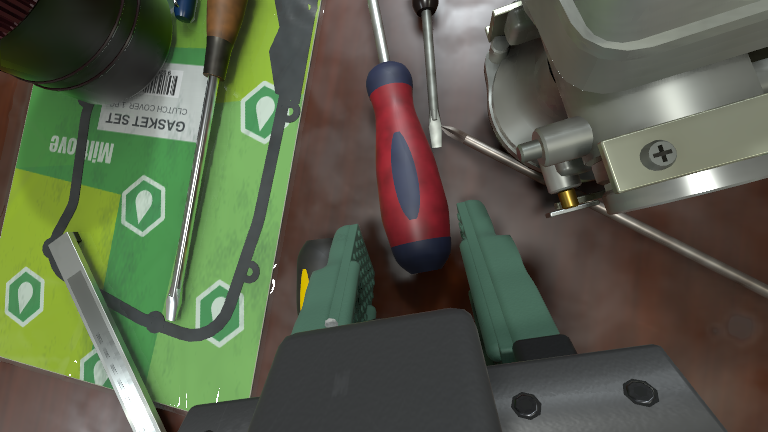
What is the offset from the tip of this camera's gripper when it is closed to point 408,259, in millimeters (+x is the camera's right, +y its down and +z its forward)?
(-2, 9, 7)

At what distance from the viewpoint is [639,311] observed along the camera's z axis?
172 mm

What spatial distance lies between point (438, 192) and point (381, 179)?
2.8 centimetres

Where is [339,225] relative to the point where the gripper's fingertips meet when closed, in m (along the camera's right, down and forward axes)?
(-0.038, -0.005, 0.044)

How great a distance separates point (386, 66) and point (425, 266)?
0.327ft

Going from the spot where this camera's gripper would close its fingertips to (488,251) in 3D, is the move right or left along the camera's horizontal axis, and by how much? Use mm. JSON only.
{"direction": "right", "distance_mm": 20}

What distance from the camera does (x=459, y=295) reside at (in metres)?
0.187

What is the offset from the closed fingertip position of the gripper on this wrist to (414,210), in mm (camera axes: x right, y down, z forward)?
(1, -13, 4)

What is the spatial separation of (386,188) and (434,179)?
23 millimetres

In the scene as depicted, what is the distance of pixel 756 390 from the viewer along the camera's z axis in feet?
0.530

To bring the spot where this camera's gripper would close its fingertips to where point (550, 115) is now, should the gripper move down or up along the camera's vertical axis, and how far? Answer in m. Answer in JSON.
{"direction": "up", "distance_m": 0.050}

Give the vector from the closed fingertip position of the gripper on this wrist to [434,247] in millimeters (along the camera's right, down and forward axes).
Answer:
(10, 4, 4)

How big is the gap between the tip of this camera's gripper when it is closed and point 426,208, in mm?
16

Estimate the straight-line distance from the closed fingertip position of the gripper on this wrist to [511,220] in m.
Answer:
0.060

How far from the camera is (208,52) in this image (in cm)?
20.3

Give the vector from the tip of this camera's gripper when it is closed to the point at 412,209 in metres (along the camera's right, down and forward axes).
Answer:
(0.000, -0.013, 0.004)

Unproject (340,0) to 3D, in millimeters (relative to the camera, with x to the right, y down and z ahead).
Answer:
(-25, -126, 211)

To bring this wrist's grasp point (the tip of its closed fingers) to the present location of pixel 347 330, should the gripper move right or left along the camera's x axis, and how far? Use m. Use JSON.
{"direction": "left", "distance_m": 0.018}

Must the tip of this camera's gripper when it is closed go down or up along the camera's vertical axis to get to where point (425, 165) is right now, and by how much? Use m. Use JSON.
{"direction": "up", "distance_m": 0.034}

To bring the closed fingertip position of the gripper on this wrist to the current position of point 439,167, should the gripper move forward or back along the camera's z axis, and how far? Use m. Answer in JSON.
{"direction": "forward", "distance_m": 0.036}
